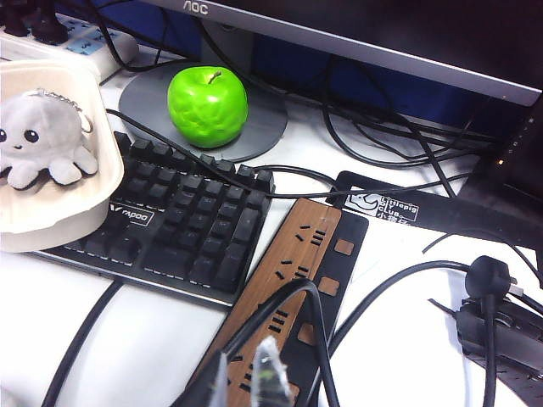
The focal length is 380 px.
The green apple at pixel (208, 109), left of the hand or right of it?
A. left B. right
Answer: A
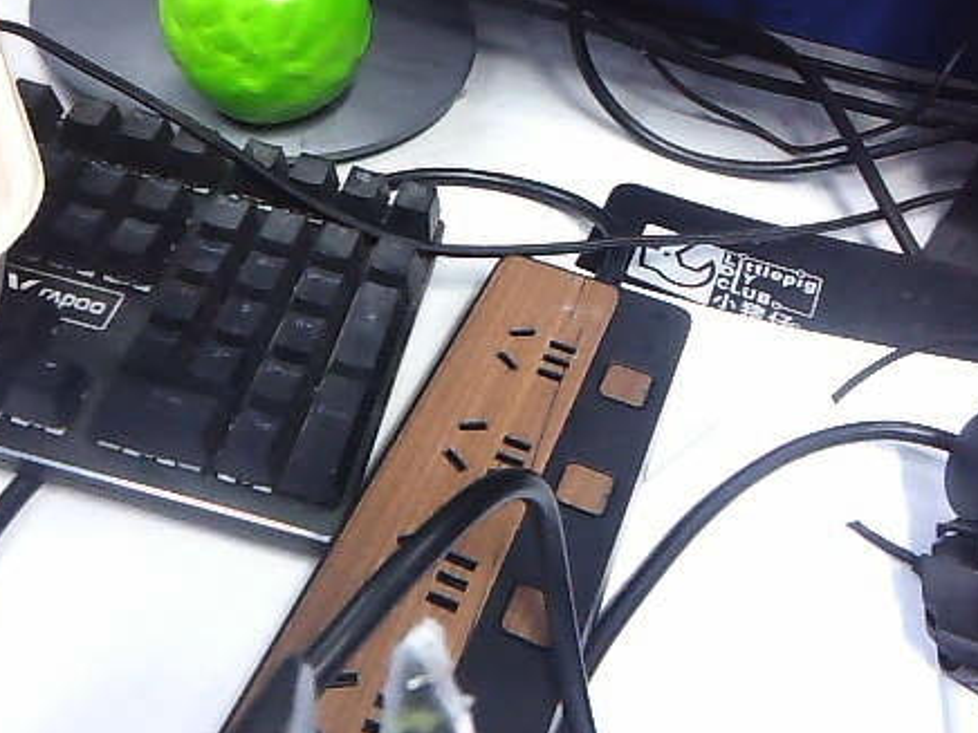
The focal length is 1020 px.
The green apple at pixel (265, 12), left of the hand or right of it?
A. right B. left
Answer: B
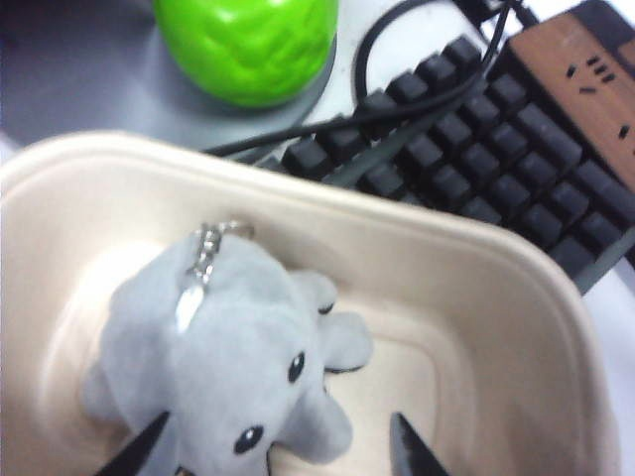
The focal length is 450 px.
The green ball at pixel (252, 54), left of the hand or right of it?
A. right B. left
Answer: B
